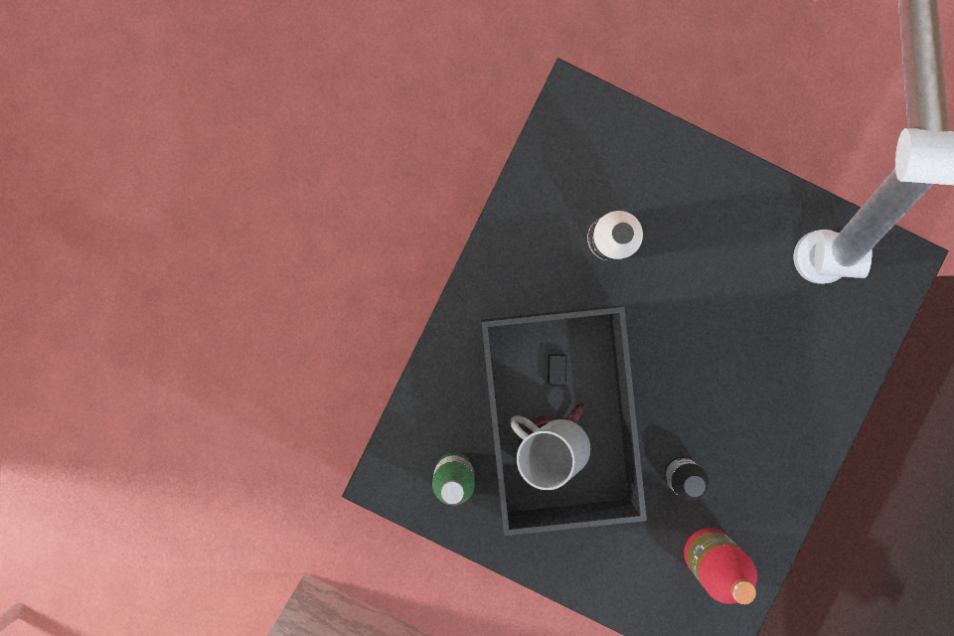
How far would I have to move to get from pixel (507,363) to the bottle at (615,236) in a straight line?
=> approx. 0.31 m
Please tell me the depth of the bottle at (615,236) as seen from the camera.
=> approx. 2.08 m
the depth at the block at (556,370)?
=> approx. 2.26 m
